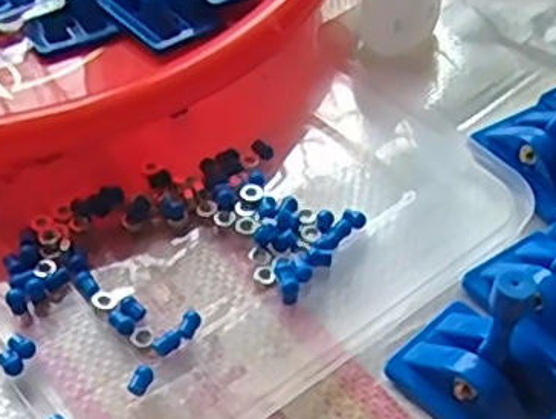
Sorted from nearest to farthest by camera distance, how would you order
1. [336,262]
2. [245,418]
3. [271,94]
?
[245,418], [336,262], [271,94]

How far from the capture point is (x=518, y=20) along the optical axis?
0.356m

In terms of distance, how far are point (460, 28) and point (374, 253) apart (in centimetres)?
13.1

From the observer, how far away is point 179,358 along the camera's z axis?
0.787 feet

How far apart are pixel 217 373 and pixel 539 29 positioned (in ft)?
0.666

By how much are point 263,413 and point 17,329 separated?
0.077 metres

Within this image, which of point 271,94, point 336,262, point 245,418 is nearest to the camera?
point 245,418

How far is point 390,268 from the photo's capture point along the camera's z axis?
0.269 m

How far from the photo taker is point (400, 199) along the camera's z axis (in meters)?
0.283

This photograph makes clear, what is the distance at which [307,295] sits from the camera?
25.7 centimetres

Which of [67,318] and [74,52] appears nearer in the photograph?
[67,318]

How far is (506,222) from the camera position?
0.924 feet

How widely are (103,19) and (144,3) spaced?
1.9cm

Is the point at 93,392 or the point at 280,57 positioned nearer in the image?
the point at 93,392

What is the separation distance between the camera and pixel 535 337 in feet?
0.800

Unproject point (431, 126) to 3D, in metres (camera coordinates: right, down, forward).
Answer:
(0.054, -0.029, 0.311)

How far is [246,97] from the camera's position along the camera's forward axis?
1.056 feet

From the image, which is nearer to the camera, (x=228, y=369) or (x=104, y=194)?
(x=228, y=369)

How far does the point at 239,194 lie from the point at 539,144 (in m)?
0.100

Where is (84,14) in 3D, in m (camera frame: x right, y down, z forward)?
(-0.076, -0.076, 0.339)

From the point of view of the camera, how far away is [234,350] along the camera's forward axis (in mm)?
246

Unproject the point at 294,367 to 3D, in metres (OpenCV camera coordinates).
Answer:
(0.005, 0.045, 0.240)

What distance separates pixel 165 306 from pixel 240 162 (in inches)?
2.38
